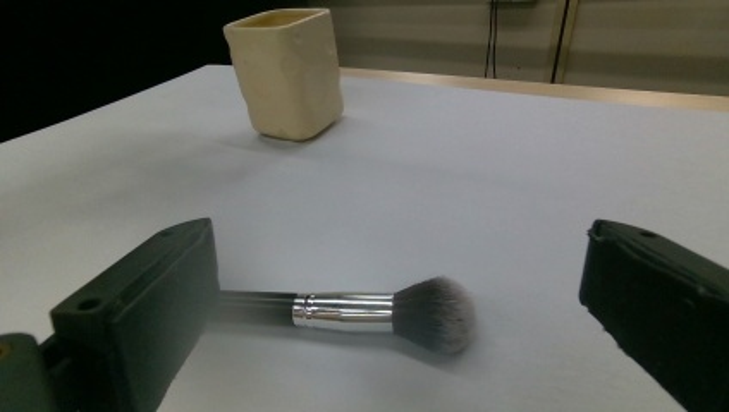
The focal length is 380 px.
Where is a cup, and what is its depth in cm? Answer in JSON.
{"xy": [282, 45], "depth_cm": 31.2}
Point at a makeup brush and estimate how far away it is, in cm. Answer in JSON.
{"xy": [423, 313], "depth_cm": 16.9}
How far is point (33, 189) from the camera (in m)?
0.354
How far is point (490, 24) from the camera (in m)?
1.349
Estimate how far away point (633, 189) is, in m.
0.255
